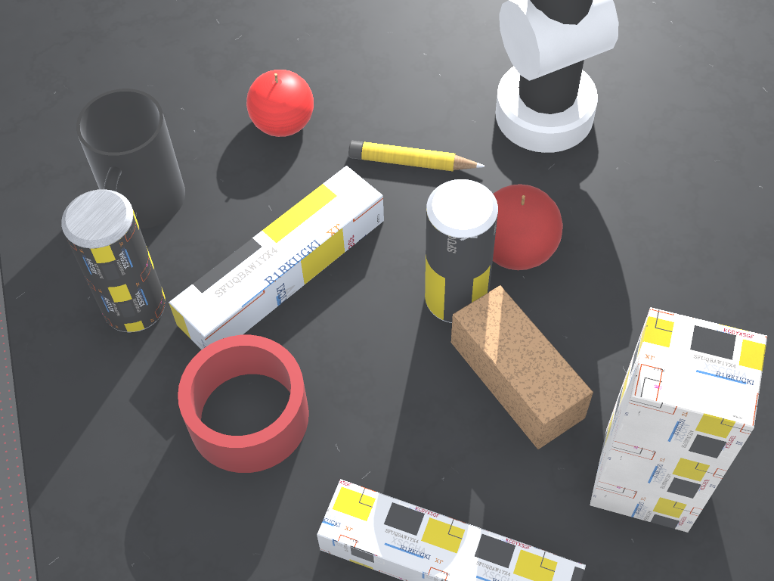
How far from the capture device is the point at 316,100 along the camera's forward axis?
1.045 meters

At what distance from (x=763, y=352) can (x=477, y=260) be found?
232 mm

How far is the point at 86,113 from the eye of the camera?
91.2 cm

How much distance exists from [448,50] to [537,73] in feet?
0.598

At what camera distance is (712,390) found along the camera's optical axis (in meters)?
0.670

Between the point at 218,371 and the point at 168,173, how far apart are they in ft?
0.603

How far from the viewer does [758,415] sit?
2.838 ft

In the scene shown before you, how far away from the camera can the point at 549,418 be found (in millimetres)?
815

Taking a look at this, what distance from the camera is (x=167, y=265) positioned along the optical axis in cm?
95.0

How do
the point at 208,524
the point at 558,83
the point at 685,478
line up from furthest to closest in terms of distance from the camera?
the point at 558,83 → the point at 208,524 → the point at 685,478

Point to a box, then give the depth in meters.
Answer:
(520, 367), 0.838 meters

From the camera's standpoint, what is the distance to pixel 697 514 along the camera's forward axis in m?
0.784

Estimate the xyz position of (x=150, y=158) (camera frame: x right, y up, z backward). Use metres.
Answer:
(-0.194, 0.108, -0.903)

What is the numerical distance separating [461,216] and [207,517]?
0.296 meters

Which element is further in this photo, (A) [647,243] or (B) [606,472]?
(A) [647,243]

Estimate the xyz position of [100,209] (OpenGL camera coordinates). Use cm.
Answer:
(-21.3, 6.0, -81.7)

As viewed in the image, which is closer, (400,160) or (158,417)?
(158,417)

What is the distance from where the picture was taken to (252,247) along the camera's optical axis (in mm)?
911
